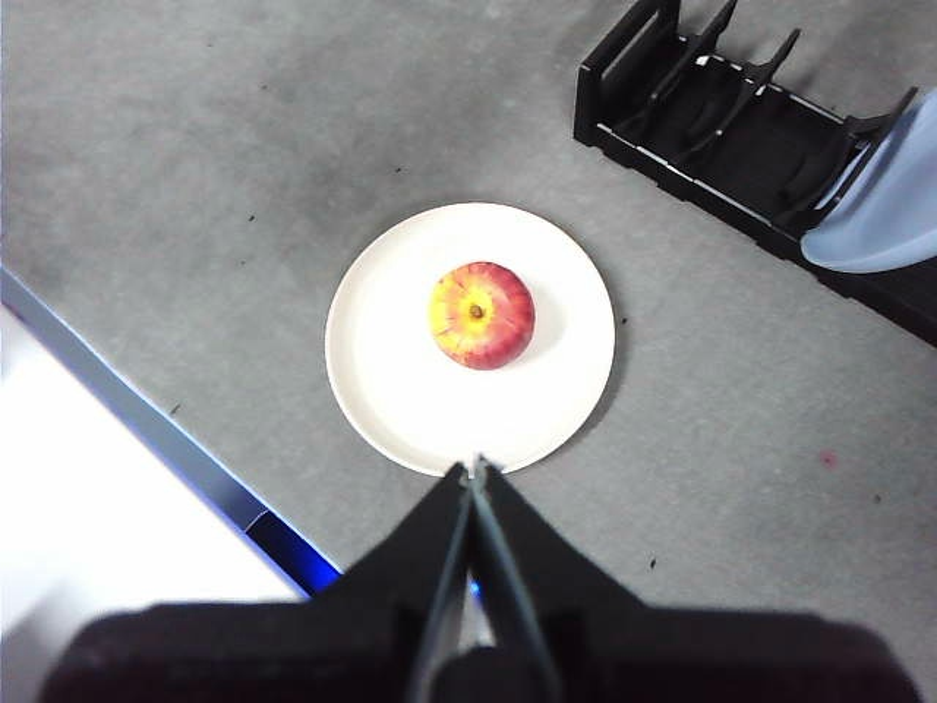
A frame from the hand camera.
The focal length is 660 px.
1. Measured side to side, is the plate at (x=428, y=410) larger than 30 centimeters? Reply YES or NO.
NO
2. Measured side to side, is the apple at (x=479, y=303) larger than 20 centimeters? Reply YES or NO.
NO
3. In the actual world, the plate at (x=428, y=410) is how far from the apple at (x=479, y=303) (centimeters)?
8.6 centimeters
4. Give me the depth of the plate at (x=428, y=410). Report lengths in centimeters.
45.5 centimeters
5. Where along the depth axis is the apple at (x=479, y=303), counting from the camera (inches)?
16.7 inches
